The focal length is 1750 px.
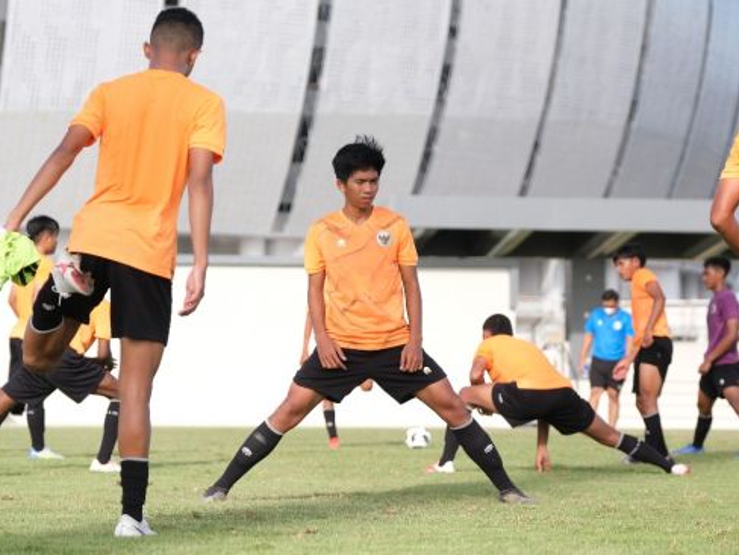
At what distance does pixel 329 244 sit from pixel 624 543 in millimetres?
3004

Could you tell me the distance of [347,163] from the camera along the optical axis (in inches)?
347

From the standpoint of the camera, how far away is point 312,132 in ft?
147

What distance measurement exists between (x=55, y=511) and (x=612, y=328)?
12345mm

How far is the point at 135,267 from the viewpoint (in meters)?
6.74

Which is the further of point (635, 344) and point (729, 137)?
point (729, 137)

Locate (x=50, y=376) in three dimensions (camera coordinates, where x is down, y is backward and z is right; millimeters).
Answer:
(666, -11843, -2141)

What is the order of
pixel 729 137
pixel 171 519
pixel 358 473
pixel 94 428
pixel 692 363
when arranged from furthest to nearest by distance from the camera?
pixel 729 137 > pixel 692 363 > pixel 94 428 > pixel 358 473 > pixel 171 519

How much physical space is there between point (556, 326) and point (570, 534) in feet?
191

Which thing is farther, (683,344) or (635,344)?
(683,344)

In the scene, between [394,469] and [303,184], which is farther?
[303,184]

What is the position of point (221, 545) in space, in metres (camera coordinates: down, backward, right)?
(1.00, -6.59, -0.55)

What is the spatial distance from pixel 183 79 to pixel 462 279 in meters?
19.9

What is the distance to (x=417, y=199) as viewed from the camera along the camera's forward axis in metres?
29.8

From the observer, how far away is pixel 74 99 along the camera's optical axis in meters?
42.9

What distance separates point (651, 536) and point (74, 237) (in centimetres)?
259

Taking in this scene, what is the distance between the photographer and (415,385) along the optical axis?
29.3 ft

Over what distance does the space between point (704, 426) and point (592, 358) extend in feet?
12.3

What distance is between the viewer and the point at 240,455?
30.1 feet

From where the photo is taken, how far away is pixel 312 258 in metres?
9.20

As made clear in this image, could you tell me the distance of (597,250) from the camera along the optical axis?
3137 cm

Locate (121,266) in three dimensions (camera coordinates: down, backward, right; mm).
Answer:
(-43, -6735, -947)

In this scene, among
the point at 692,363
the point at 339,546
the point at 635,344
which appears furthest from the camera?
the point at 692,363
